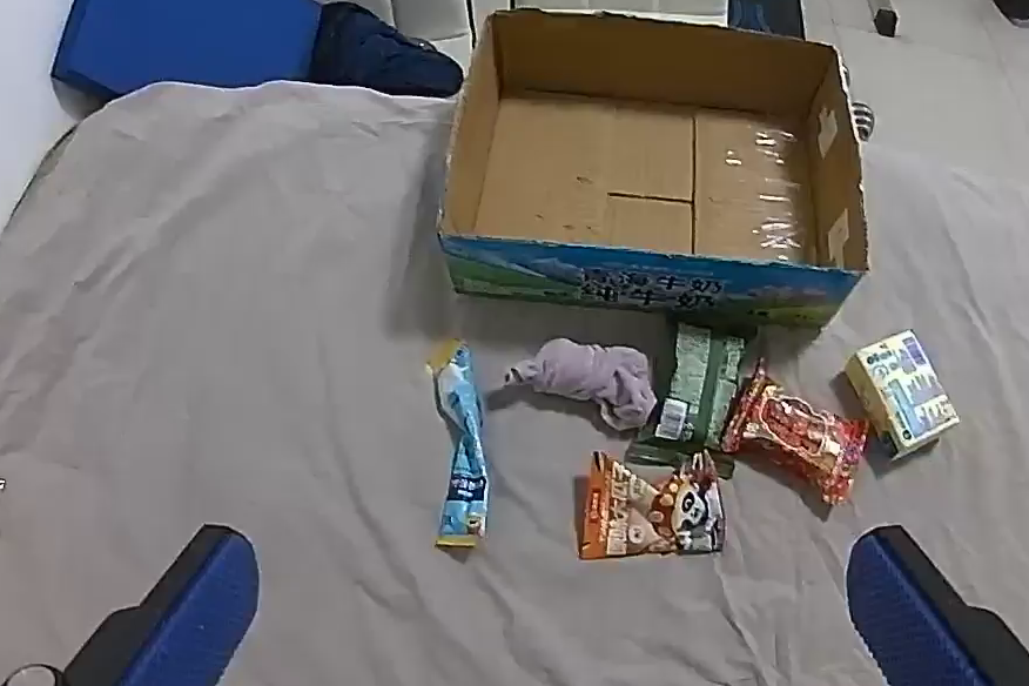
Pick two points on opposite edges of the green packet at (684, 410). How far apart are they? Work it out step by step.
Physical size ≈ 11.9 cm
Edges: (667, 464), (712, 329)
Size in the image = √((712 − 667)² + (464 − 329)²) = 142 px
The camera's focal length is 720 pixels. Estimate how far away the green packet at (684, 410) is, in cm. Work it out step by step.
Distance = focal length × physical size ÷ size in the image = 720 × 11.9 ÷ 142 = 60.3 cm
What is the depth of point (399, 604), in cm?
50.4
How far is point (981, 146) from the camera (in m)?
1.648
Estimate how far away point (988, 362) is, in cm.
60.4
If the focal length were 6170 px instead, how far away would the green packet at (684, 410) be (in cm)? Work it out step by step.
Distance = focal length × physical size ÷ size in the image = 6170 × 11.9 ÷ 142 = 517.1 cm
